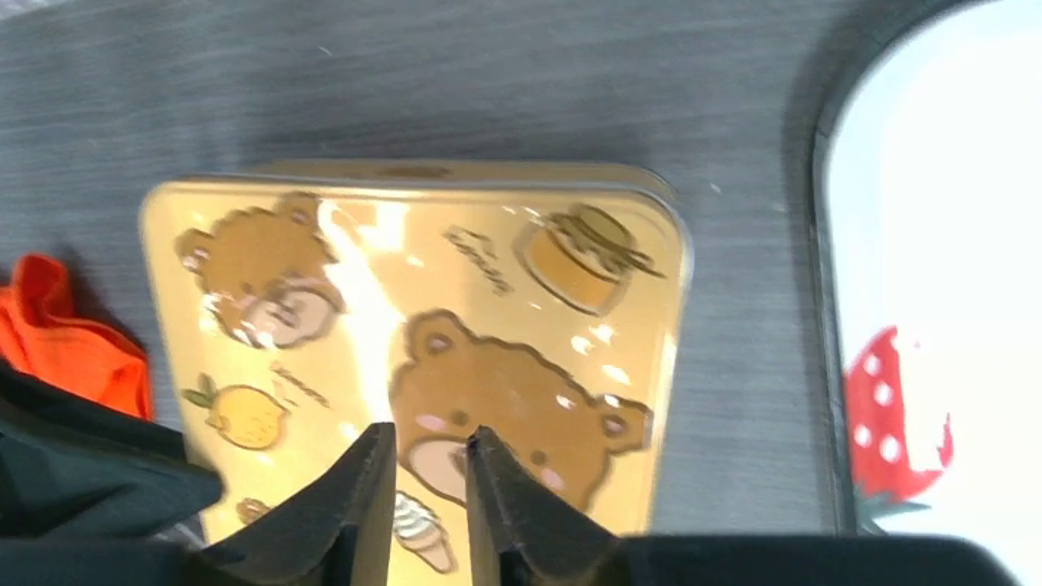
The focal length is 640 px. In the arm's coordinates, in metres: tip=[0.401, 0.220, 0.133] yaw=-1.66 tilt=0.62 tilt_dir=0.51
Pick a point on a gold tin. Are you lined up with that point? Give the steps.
Gold tin: at (445, 298)
Spot straight below the gripper: (498, 354)
Gap right in the image: about -0.019 m
Gap up in the image: about 0.017 m
Image right, in the arm's axes = (cos(yaw), sin(yaw)) = (cos(-1.66), sin(-1.66)) = (-0.089, -0.996)
Image up, in the arm's axes = (-sin(yaw), cos(yaw)) = (0.996, -0.089)
Move = gap right * image right + gap up * image up = -0.019 * (-0.089, -0.996) + 0.017 * (0.996, -0.089) = (0.019, 0.017) m
Goal = tip + move = (0.401, 0.220) + (0.019, 0.017) = (0.420, 0.237) m
Length of the move = sqrt(0.019^2 + 0.017^2) = 0.025 m
Lined up (within 0.02 m)? 0.025 >= 0.02, so no
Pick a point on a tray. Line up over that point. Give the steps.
Tray: at (944, 139)
Spot straight below the gripper: (498, 354)
Gap right in the image: about 0.116 m
Gap up in the image: about 0.066 m
Image right, in the arm's axes = (cos(yaw), sin(yaw)) = (cos(-1.66), sin(-1.66)) = (-0.089, -0.996)
Image up, in the arm's axes = (-sin(yaw), cos(yaw)) = (0.996, -0.089)
Move = gap right * image right + gap up * image up = 0.116 * (-0.089, -0.996) + 0.066 * (0.996, -0.089) = (0.055, -0.121) m
Goal = tip + move = (0.401, 0.220) + (0.055, -0.121) = (0.456, 0.099) m
Length of the move = sqrt(0.055^2 + (-0.121)^2) = 0.133 m
Lined up before the move (within 0.02 m)? 0.133 >= 0.02, so no
